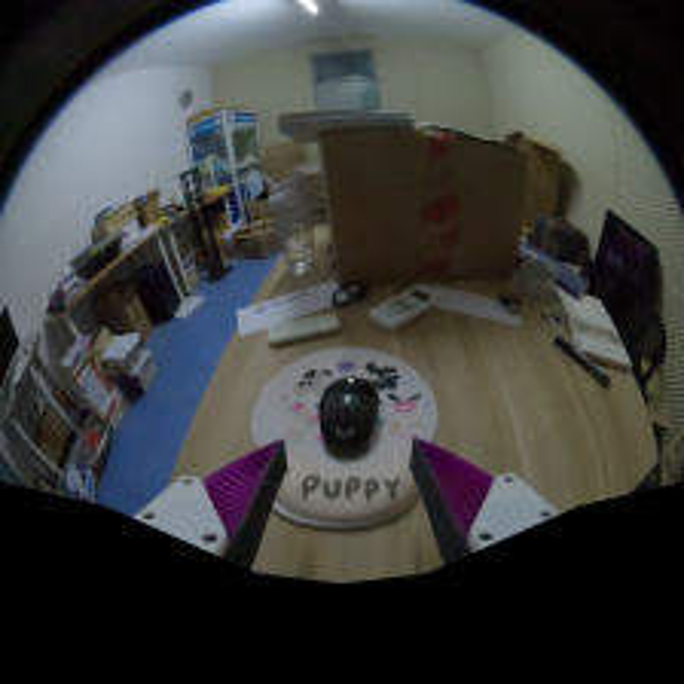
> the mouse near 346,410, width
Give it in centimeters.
Probably around 6 centimeters.
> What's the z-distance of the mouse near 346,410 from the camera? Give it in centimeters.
Depth: 28 centimeters.
